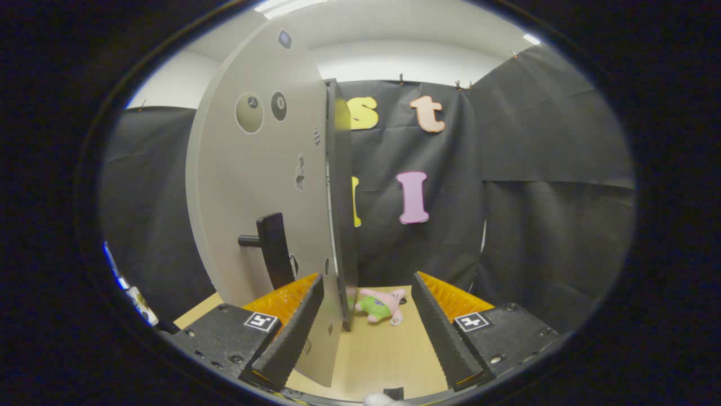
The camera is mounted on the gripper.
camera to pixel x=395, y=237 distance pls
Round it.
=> 106 cm
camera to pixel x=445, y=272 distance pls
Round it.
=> 109 cm
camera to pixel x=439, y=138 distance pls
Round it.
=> 96 cm
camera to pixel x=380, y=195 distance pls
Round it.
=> 103 cm
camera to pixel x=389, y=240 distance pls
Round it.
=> 106 cm
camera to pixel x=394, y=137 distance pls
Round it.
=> 98 cm
